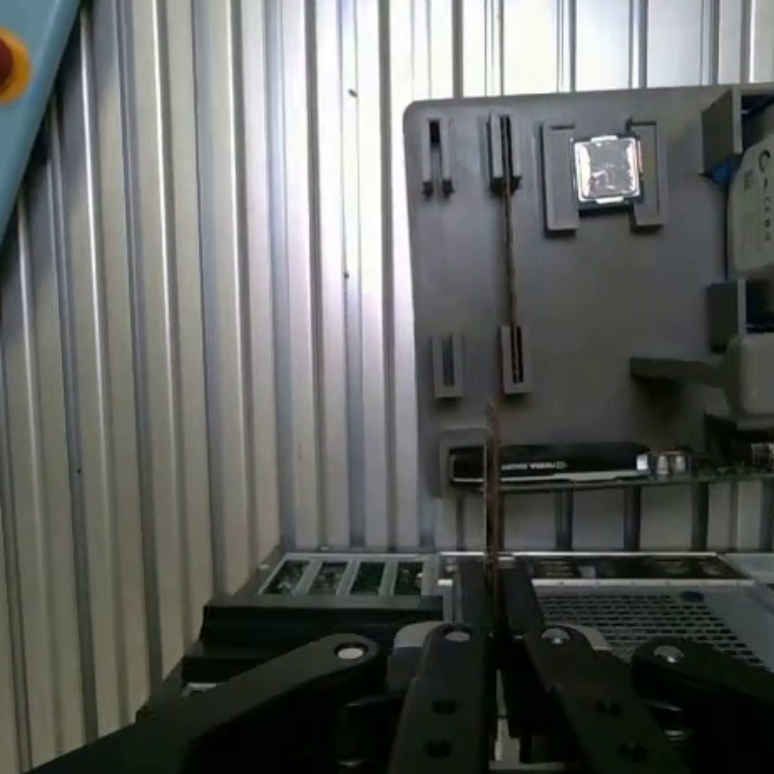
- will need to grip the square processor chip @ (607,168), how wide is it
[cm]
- Something like 3.4 cm.
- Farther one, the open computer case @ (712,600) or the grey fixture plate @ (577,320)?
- I'd go with the grey fixture plate.
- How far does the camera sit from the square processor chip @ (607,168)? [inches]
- That's 13.5 in.
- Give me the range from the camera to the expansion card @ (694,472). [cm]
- 29.6 cm from the camera.
